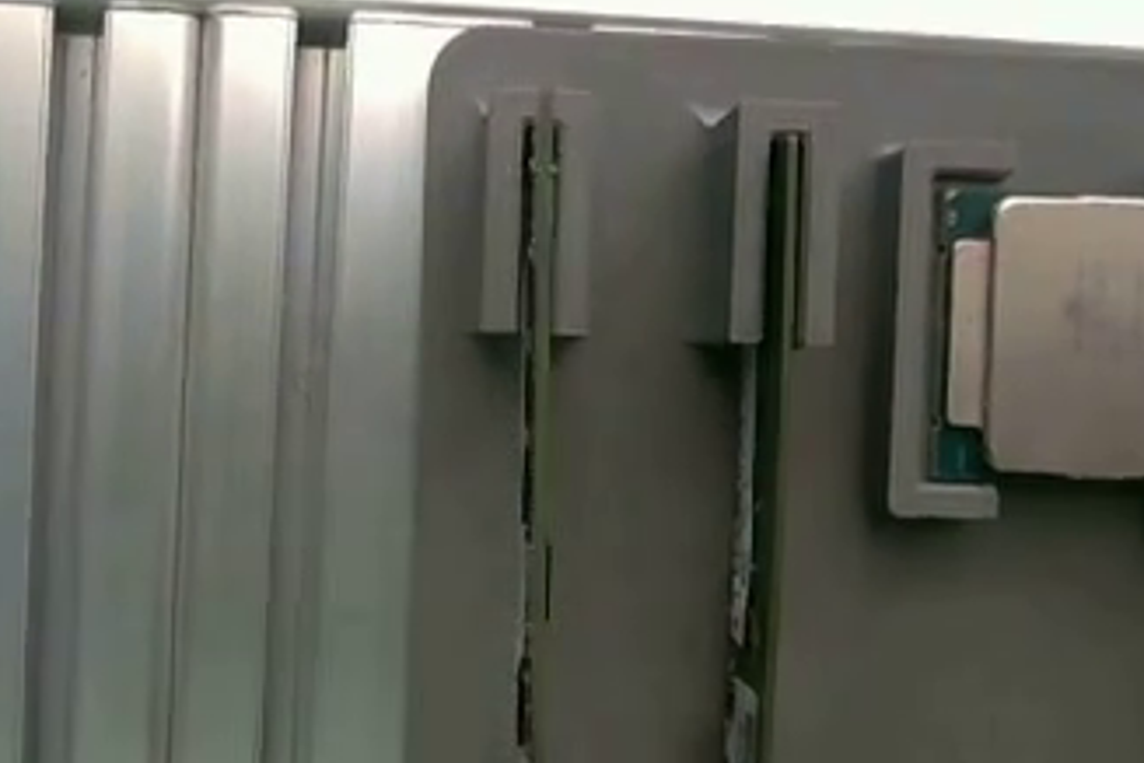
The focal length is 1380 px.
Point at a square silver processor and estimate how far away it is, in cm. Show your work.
Position in the image: (1096, 316)
Edge pixels: (1098, 478), (1107, 202)
Apparent size = √((1107 - 1098)² + (478 - 202)²) = 276 px
Real size ≈ 4.3 cm
Depth = focal length × real size / apparent size = 1380 × 4.3 / 276 = 21.5 cm
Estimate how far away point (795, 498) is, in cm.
22.3
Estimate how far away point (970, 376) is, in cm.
21.2
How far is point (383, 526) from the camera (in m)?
0.227
